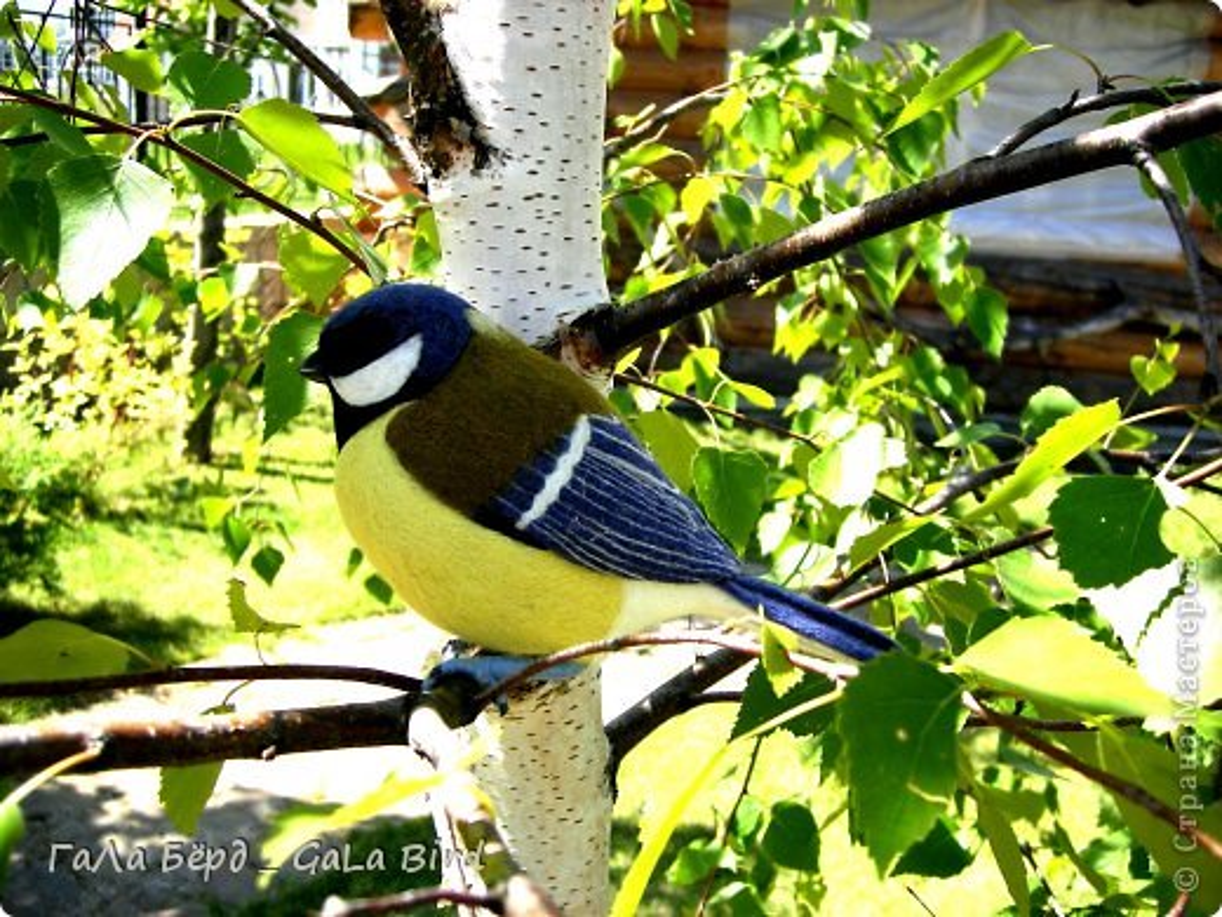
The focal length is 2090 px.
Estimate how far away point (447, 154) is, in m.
0.574
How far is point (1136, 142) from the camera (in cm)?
46.6
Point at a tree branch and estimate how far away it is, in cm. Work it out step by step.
Pixel: (1190, 264)
Edges: (1143, 144), (1216, 393)
Size in pixels = sqrt((1216 - 1143)^2 + (393 - 144)^2) = 259 px
Physical size: about 5.8 cm
Depth = focal length * physical size / size in pixels = 2090 * 5.8 / 259 = 46.8 cm
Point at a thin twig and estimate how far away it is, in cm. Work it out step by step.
Pixel: (656, 640)
Edges: (473, 701), (854, 668)
Size in pixels = sqrt((854 - 473)^2 + (701 - 668)^2) = 382 px
Physical size: about 7.5 cm
Depth = focal length * physical size / size in pixels = 2090 * 7.5 / 382 = 41.0 cm
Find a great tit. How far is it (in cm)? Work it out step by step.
Pixel: (522, 490)
Edges: (311, 358), (861, 659)
Size in pixels = sqrt((861 - 311)^2 + (659 - 358)^2) = 627 px
Physical size: about 15.0 cm
Depth = focal length * physical size / size in pixels = 2090 * 15.0 / 627 = 50.0 cm
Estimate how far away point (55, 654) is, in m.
0.449
